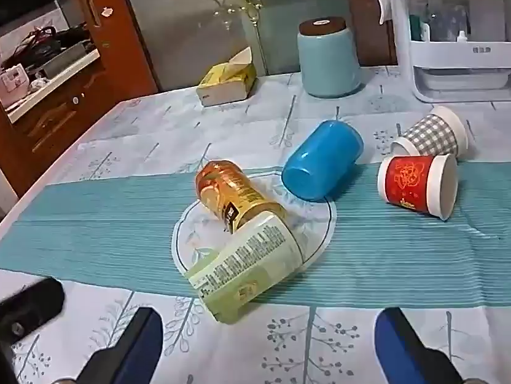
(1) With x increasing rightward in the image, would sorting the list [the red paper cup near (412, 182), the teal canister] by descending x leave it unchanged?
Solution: yes
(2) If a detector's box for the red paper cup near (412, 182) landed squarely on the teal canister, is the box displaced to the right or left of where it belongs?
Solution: left
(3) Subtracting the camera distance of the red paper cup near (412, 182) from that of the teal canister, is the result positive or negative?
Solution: positive
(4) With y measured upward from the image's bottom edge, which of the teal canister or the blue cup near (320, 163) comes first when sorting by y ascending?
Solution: the blue cup
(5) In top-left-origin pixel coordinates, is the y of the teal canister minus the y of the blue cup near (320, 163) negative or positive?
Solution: negative
